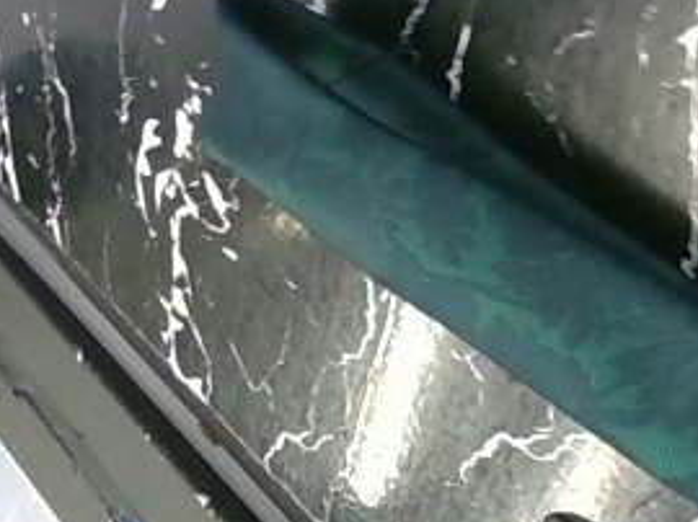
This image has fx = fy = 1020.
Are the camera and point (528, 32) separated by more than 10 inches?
no
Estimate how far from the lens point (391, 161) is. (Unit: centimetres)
19.2 centimetres
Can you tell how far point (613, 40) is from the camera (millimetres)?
178 millimetres
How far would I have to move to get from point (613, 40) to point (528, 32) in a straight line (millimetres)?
18 millimetres
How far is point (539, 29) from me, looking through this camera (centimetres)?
18.8 centimetres
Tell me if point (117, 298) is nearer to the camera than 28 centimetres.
no
